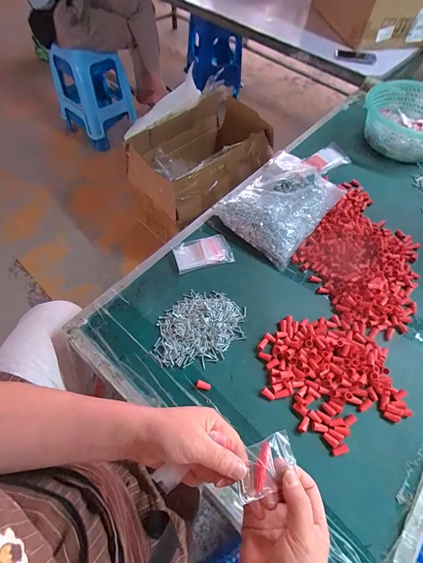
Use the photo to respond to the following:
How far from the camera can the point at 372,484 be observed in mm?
411

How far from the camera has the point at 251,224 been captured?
607 mm

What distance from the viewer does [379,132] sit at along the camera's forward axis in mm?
792

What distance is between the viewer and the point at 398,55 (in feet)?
3.870

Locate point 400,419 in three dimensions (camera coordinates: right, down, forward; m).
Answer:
(0.296, 0.217, 0.449)

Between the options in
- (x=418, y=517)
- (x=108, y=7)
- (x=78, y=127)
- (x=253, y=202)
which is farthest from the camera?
(x=78, y=127)

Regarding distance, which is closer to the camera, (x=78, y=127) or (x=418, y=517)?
(x=418, y=517)

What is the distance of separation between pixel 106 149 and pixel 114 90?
1.364 ft

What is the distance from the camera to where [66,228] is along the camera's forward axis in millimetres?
1636

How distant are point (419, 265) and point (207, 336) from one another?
1.595ft

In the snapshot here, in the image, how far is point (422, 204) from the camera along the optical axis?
0.724 meters

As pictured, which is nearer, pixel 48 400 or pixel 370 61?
pixel 48 400

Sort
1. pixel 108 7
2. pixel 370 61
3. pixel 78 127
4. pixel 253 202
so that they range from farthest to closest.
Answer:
pixel 78 127
pixel 108 7
pixel 370 61
pixel 253 202

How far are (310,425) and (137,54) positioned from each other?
7.255 ft

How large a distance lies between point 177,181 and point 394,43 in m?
1.045

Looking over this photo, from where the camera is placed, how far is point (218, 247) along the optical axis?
605mm

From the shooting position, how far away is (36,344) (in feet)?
1.674

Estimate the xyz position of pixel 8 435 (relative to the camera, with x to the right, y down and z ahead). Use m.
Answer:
(-0.192, 0.146, 0.272)

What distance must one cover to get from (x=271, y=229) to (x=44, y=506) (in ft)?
1.758

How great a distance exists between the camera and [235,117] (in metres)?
1.460

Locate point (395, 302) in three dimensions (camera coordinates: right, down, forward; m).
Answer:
(0.355, 0.041, 0.551)

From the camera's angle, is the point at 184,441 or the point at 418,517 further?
the point at 418,517

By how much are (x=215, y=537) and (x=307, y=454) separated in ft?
2.680
